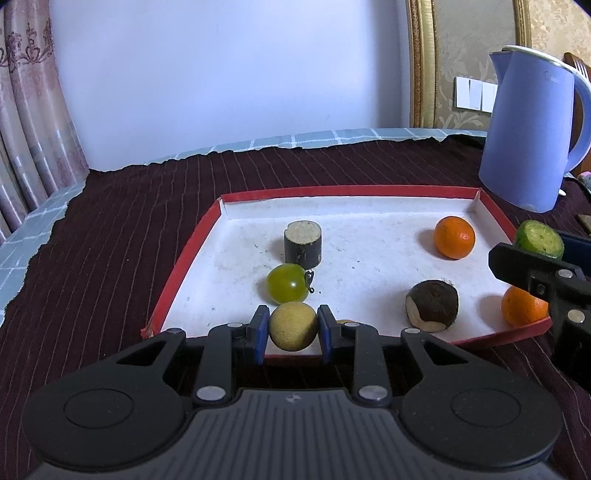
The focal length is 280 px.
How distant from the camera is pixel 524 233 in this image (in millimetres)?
99

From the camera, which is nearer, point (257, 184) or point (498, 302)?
point (498, 302)

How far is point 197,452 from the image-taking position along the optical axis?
0.040 m

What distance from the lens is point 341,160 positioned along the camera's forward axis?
1.407 feet

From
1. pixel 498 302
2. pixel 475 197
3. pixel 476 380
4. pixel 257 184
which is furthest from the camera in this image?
pixel 257 184

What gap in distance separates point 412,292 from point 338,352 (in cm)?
11.4

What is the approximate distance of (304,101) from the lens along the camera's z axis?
0.735 metres

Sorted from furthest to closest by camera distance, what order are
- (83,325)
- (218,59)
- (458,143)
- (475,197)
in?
(218,59), (458,143), (475,197), (83,325)

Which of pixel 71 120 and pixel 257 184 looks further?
pixel 71 120

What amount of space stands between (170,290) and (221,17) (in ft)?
2.571

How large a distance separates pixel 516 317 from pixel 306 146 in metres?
0.457

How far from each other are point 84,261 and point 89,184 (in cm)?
35.1

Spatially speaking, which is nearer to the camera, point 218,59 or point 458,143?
point 458,143

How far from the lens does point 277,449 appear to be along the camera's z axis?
4.2 centimetres

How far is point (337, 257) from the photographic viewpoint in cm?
25.4

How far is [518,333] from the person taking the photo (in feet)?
0.467

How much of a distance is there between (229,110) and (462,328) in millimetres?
825

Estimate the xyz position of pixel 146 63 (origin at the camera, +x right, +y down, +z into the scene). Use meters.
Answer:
(-0.471, -0.583, 0.649)

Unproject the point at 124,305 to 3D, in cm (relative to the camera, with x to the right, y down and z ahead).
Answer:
(-16.7, 5.9, 23.2)

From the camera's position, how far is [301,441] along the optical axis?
1.74 inches

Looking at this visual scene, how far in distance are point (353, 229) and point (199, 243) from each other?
0.512 ft

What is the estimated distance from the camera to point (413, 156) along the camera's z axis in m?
0.423

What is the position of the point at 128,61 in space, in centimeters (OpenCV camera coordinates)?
(-54.1, -60.5, 63.7)
